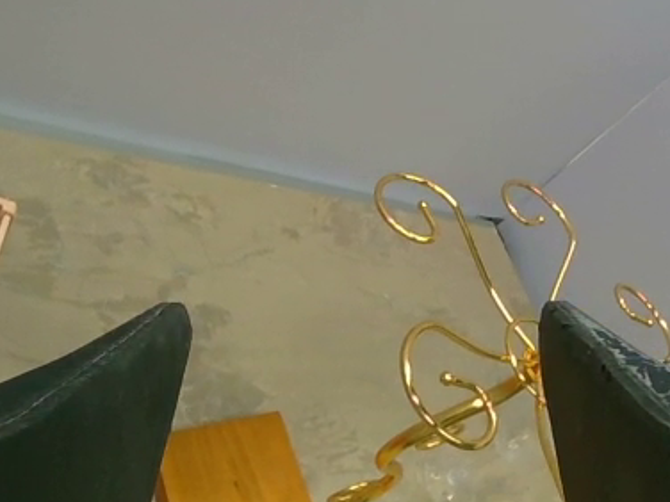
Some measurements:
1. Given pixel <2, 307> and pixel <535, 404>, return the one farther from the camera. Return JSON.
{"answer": "pixel <535, 404>"}
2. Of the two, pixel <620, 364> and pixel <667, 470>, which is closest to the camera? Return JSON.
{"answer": "pixel <667, 470>"}
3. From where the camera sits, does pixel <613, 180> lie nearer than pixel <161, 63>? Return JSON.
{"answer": false}
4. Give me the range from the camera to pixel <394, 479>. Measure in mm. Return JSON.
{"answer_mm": 440}
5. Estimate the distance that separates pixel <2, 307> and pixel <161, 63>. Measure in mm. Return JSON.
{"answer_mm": 272}
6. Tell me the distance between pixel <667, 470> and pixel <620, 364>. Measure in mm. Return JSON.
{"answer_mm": 27}
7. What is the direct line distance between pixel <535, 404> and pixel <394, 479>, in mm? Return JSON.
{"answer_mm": 479}
